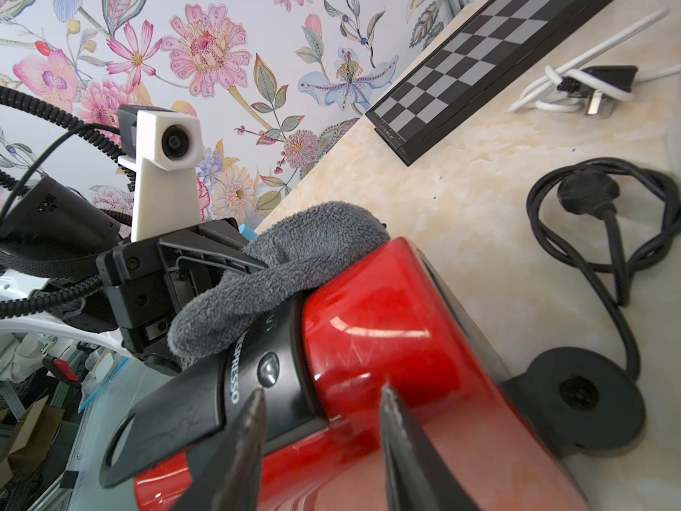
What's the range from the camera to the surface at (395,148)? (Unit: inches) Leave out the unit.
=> 17.4
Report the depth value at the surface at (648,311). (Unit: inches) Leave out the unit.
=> 8.7
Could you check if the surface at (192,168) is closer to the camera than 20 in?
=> yes
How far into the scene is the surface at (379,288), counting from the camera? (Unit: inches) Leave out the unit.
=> 4.4
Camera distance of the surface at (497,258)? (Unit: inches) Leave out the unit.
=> 11.8
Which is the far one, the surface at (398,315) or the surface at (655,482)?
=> surface at (655,482)
